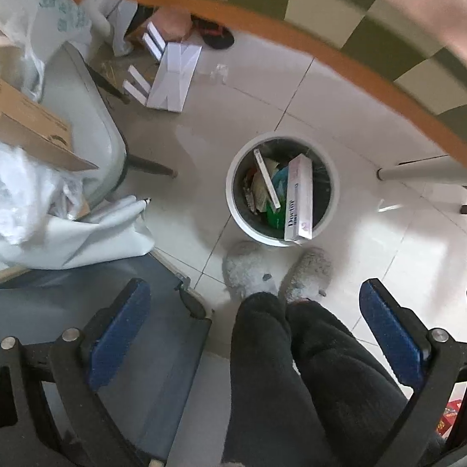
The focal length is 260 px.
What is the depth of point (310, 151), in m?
0.586
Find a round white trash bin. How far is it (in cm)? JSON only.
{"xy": [282, 189], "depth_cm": 61.3}
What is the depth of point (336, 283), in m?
0.840
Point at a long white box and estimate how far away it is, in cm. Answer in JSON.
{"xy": [299, 202], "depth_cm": 54.3}
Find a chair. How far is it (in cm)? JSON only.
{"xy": [91, 129], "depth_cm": 37.1}
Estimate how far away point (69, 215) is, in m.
0.354
